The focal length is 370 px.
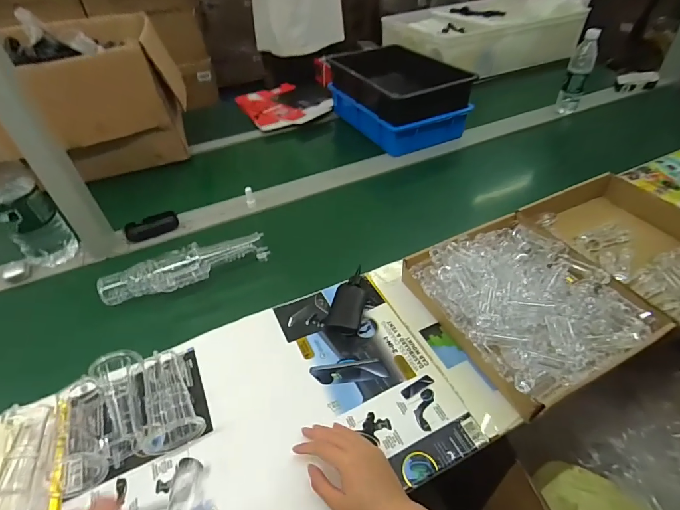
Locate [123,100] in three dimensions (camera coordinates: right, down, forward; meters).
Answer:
(-0.514, -0.367, 0.881)

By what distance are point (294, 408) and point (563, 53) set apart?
72.81 inches

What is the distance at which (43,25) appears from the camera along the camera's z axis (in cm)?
101.1

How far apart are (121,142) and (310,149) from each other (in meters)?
0.586

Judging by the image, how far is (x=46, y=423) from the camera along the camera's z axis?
19.28 inches

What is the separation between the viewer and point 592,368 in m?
0.496

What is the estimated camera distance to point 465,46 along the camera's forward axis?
132.3 cm

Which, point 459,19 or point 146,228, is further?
point 459,19

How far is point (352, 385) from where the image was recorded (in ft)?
1.781

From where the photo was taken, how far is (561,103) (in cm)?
120.9

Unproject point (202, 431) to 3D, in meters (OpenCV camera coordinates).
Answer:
(-0.181, 0.231, 0.486)

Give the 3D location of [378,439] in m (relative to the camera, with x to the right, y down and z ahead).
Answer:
(0.051, 0.243, 0.487)

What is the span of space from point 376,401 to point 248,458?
183 millimetres

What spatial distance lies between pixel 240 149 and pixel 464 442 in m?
1.020

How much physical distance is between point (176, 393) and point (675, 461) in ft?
2.698

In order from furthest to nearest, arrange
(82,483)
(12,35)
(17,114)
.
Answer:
(12,35) → (17,114) → (82,483)

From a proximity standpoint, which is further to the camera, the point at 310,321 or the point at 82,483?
the point at 310,321

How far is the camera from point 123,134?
92.6cm

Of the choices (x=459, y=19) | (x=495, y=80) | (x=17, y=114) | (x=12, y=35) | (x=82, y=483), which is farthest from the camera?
(x=459, y=19)

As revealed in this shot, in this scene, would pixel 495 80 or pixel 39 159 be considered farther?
pixel 495 80

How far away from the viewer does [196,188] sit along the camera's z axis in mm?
1166

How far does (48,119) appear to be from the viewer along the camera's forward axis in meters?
0.802

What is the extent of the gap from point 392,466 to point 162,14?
1.877 metres
